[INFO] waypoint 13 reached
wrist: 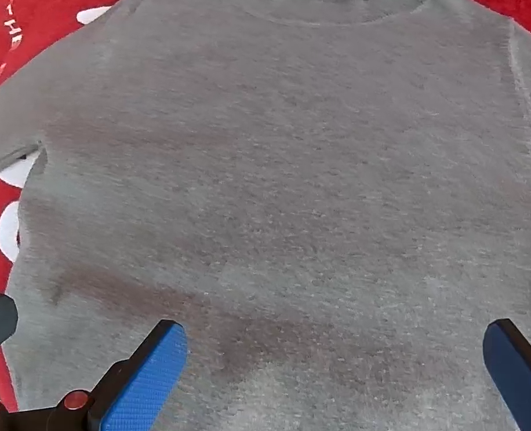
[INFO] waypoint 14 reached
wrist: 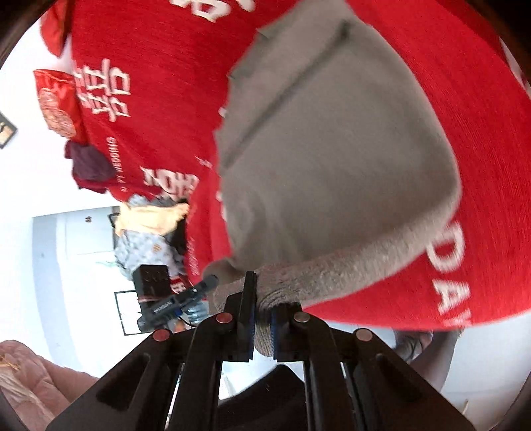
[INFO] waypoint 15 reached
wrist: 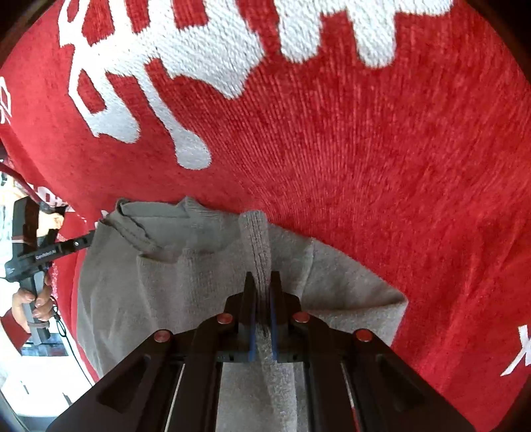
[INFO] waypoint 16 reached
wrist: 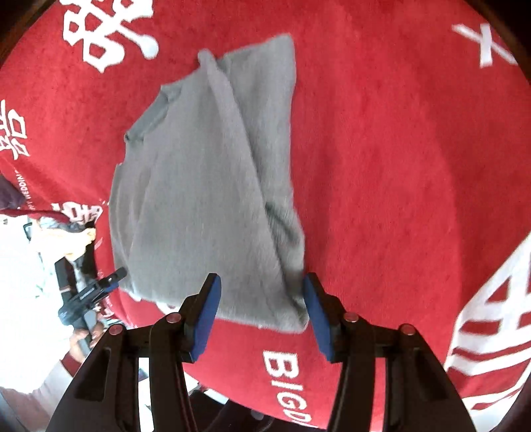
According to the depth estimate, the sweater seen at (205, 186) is 0.18m from the camera.
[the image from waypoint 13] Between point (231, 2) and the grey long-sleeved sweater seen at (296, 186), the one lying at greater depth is point (231, 2).
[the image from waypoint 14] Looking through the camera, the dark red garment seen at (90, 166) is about 0.64m away.
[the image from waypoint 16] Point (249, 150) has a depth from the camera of 0.15m.
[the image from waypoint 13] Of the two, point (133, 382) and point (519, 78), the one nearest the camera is point (133, 382).
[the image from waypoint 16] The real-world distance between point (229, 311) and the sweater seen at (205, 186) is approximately 0.11m.
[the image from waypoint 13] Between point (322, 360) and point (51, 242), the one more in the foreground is point (322, 360).
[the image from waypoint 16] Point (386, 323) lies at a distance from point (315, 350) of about 0.06m.
